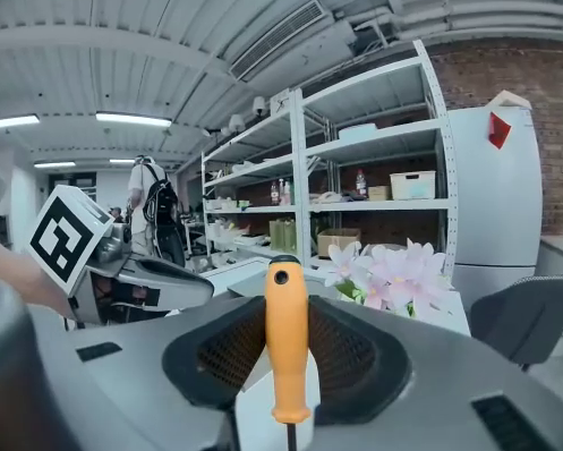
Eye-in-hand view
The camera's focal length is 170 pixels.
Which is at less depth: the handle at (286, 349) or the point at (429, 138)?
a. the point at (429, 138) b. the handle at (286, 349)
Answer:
b
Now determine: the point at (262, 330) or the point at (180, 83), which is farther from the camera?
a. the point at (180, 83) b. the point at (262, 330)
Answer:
a
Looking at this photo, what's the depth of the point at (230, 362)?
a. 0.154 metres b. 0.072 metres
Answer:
b
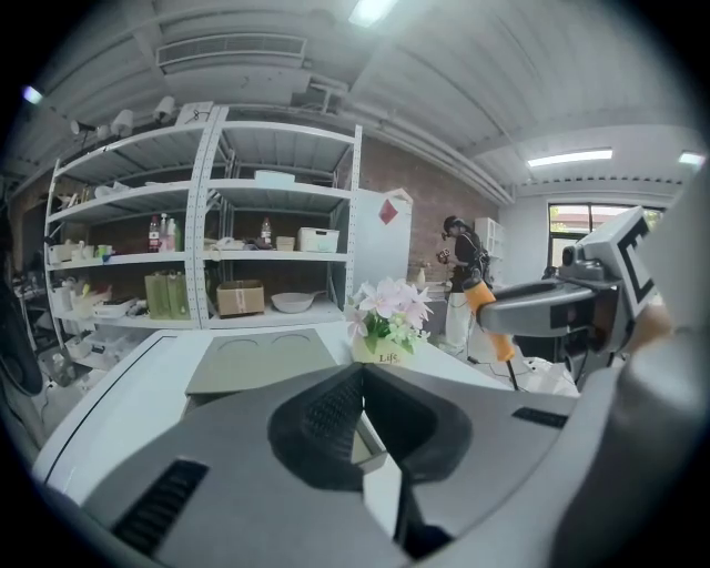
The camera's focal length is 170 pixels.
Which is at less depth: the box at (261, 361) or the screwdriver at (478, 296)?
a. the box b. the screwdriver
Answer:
b
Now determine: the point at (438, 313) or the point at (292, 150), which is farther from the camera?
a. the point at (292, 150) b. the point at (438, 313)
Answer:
a
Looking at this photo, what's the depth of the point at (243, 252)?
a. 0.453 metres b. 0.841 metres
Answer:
b
